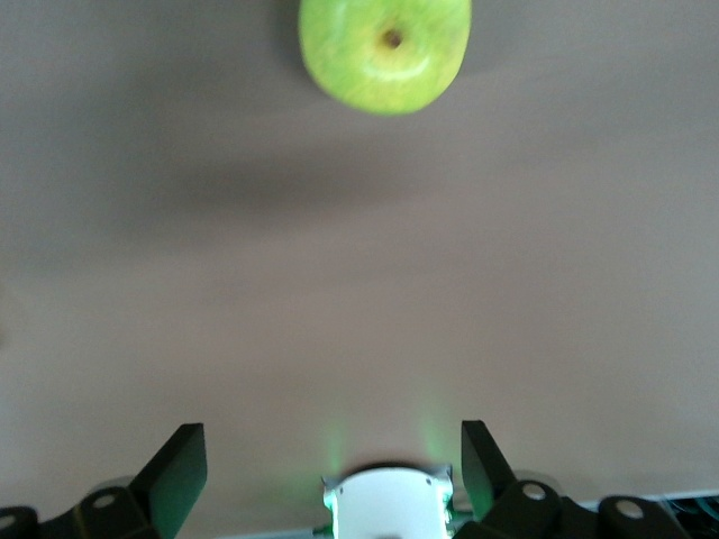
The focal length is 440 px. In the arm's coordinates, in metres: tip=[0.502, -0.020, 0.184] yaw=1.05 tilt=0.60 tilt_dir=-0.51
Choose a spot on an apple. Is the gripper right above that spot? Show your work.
Apple: at (384, 46)
Going straight down, the gripper lands at: (339, 183)
Error right in the picture ≈ 0.026 m
Error up in the picture ≈ 0.102 m
Picture right, in the arm's axes = (cos(yaw), sin(yaw)) = (cos(1.05), sin(1.05)) = (0.498, 0.867)
Picture up, in the arm's axes = (-sin(yaw), cos(yaw)) = (-0.867, 0.498)
Move = error right * picture right + error up * picture up = 0.026 * (0.498, 0.867) + 0.102 * (-0.867, 0.498) = (-0.075, 0.073) m
New position = tip + move = (0.502, -0.020) + (-0.075, 0.073) = (0.427, 0.053) m
Length of the move = sqrt((-0.075)^2 + 0.073^2) = 0.105 m
Lined up (within 0.02 m)? 0.105 >= 0.02, so no
